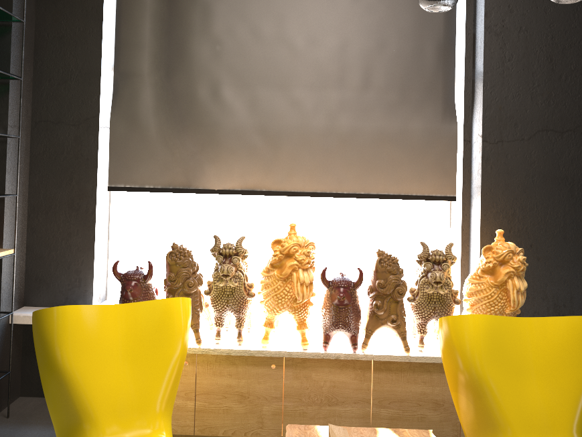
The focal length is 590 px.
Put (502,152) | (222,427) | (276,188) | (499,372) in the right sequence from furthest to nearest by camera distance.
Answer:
(276,188) → (502,152) → (222,427) → (499,372)

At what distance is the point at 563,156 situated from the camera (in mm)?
3453

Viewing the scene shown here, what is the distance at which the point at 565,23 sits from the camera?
3.40 m

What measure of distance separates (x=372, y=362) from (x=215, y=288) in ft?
2.95

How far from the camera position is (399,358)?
3101 millimetres

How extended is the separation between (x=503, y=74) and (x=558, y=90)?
0.33 meters

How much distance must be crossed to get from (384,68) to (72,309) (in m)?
2.33

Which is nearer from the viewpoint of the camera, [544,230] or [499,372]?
[499,372]

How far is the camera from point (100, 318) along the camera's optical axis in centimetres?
244

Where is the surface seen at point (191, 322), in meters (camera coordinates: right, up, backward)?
(-0.51, -0.53, -3.11)

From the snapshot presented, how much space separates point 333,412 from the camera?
3.16m

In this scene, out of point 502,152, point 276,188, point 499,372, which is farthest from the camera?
point 276,188

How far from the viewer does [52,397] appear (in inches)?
92.6

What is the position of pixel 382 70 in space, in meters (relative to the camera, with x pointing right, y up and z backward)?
(0.57, 0.92, -3.65)

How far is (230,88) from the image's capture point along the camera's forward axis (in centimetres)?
365

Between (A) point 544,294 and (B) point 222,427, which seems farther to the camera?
(A) point 544,294

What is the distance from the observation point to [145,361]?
248cm

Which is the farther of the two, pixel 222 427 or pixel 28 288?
pixel 28 288

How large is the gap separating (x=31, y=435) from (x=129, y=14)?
8.21ft

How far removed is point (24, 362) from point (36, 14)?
2.20m

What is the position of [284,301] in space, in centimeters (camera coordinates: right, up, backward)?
(-3, -42, -306)

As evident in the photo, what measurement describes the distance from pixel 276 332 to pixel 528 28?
2.29 m

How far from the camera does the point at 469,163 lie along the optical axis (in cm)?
368
